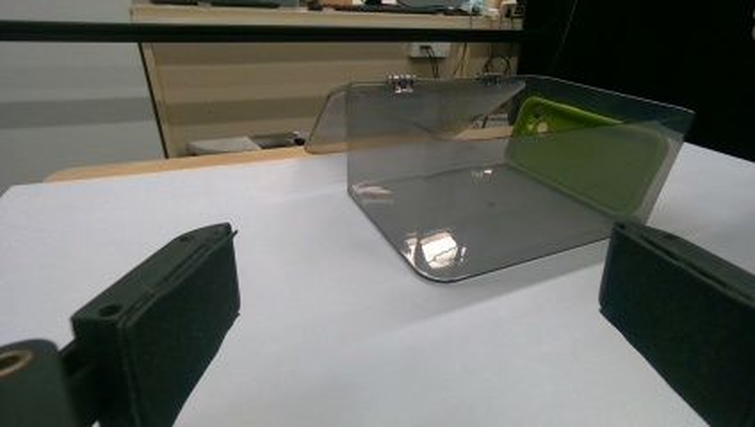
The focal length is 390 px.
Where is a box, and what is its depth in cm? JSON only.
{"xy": [472, 241], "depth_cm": 24.3}
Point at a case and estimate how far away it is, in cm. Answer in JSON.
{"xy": [583, 157], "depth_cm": 24.8}
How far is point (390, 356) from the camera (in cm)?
19.9
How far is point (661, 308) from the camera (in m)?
0.08
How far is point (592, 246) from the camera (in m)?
0.30
